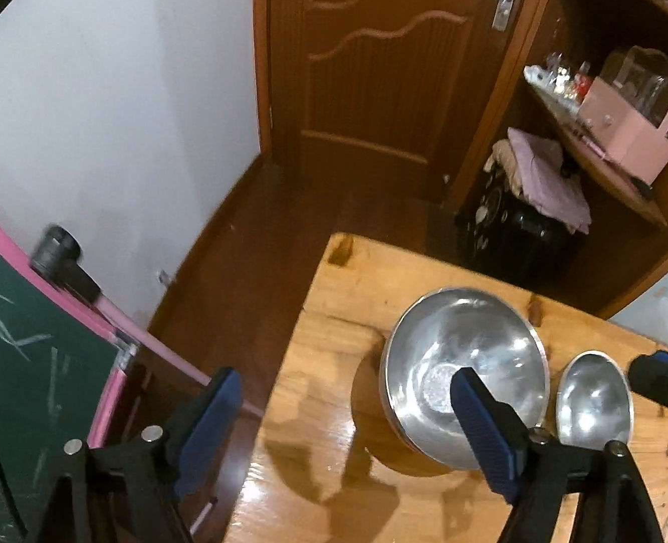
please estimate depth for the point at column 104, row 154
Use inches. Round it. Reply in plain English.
In this image, the depth of the point at column 104, row 154 is roughly 20 in.
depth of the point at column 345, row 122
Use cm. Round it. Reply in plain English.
The point at column 345, row 122 appears at a camera distance of 113 cm.
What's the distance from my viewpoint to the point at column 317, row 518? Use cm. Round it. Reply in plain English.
The estimated depth of the point at column 317, row 518 from the camera is 17 cm.
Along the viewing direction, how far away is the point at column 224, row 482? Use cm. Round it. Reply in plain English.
The distance from the camera to the point at column 224, row 482 is 68 cm.
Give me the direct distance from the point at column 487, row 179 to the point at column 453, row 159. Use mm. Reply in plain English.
The vector from the point at column 487, row 179 to the point at column 453, row 159 has a length of 157 mm.
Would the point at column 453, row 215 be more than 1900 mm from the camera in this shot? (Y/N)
N
